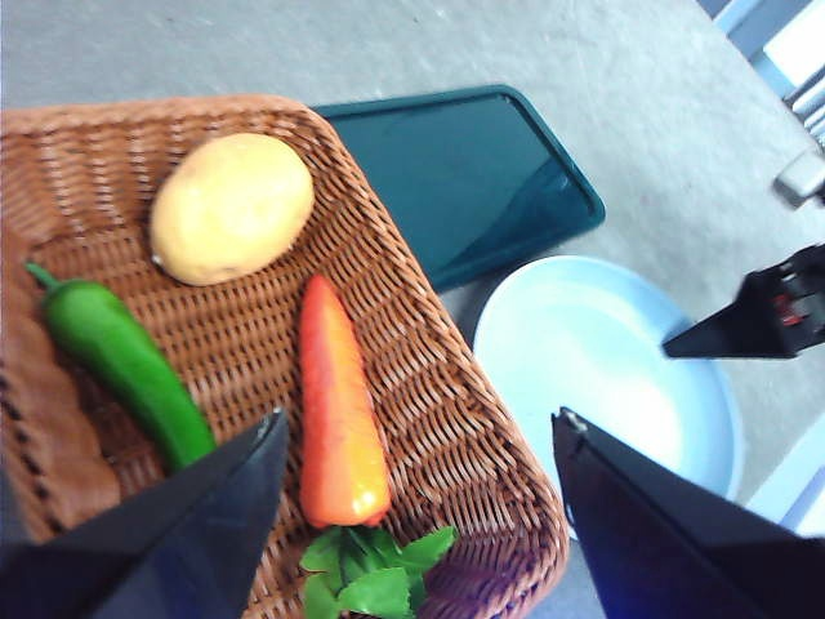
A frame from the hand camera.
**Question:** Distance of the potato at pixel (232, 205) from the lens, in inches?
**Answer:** ~11.0 in

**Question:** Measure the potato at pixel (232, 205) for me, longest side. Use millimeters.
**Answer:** ~90 mm

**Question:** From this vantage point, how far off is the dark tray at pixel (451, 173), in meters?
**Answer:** ~0.462 m

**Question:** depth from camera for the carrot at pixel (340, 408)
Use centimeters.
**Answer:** ~27.9 cm

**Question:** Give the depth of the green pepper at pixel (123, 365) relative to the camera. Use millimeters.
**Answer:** ~250 mm

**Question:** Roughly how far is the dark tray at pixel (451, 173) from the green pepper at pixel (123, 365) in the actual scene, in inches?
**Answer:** ~11.5 in

